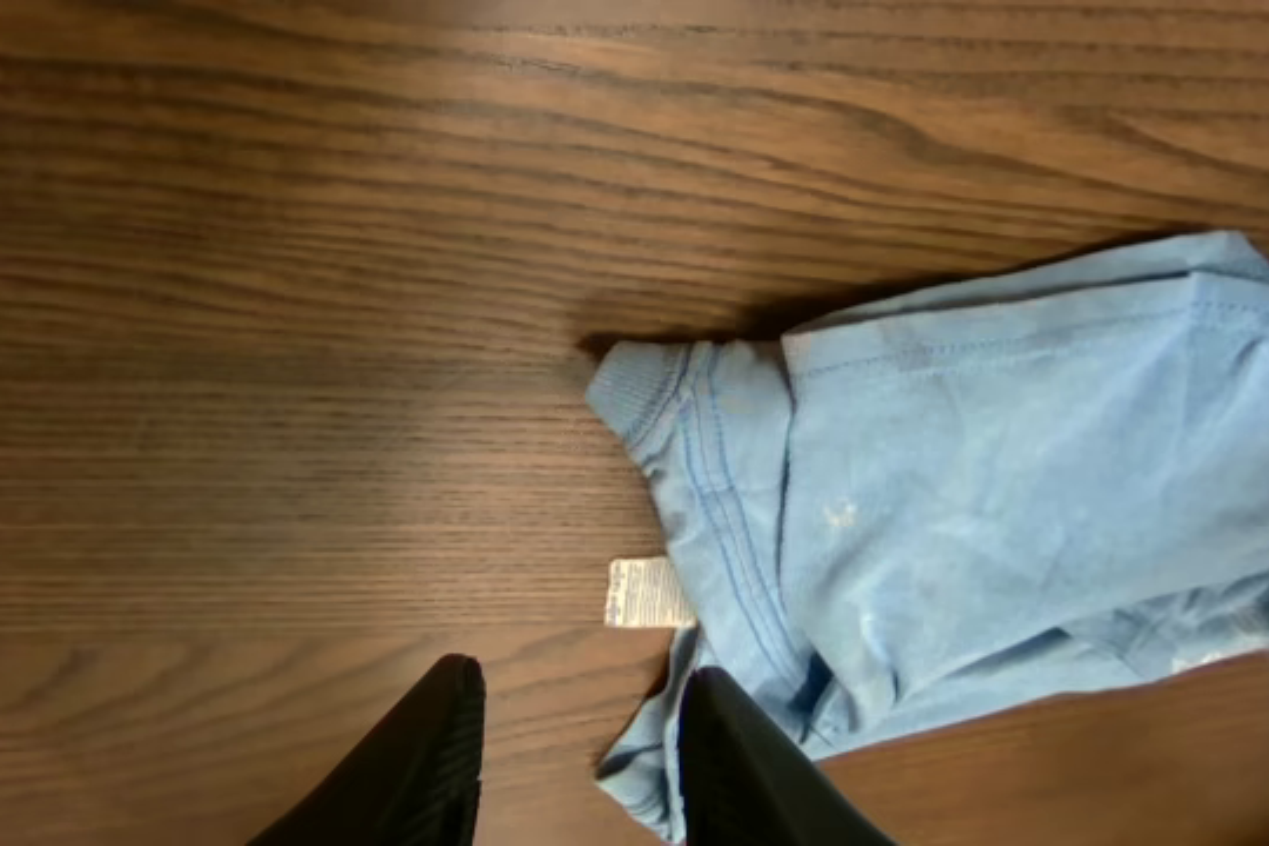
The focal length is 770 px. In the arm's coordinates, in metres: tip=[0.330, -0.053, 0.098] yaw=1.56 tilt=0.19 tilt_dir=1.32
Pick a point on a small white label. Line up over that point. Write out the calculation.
Small white label: at (645, 598)
Going straight down, the gripper lands at: (503, 354)
Gap right in the image ≈ 0.040 m
Gap up in the image ≈ -0.085 m
Image right, in the arm's axes = (cos(yaw), sin(yaw)) = (cos(1.56), sin(1.56)) = (0.011, 1.000)
Image up, in the arm's axes = (-sin(yaw), cos(yaw)) = (-1.000, 0.011)
Move = gap right · image right + gap up · image up = 0.040 · (0.011, 1.000) + (-0.085) · (-1.000, 0.011) = (0.085, 0.039) m
New position = tip + move = (0.330, -0.053) + (0.085, 0.039) = (0.415, -0.014) m
Length of the move = √(0.085² + 0.039²) = 0.094 m
Lined up already (within 0.02 m)? 0.094 ≥ 0.02, so no
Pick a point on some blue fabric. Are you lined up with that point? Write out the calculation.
Blue fabric: at (995, 492)
Going straight down, the gripper lands at: (503, 354)
Gap right in the image ≈ 0.133 m
Gap up in the image ≈ -0.043 m
Image right, in the arm's axes = (cos(yaw), sin(yaw)) = (cos(1.56), sin(1.56)) = (0.011, 1.000)
Image up, in the arm's axes = (-sin(yaw), cos(yaw)) = (-1.000, 0.011)
Move = gap right · image right + gap up · image up = 0.133 · (0.011, 1.000) + (-0.043) · (-1.000, 0.011) = (0.044, 0.133) m
New position = tip + move = (0.330, -0.053) + (0.044, 0.133) = (0.374, 0.080) m
Length of the move = √(0.044² + 0.133²) = 0.140 m
Lined up (within 0.02 m)? 0.140 ≥ 0.02, so no
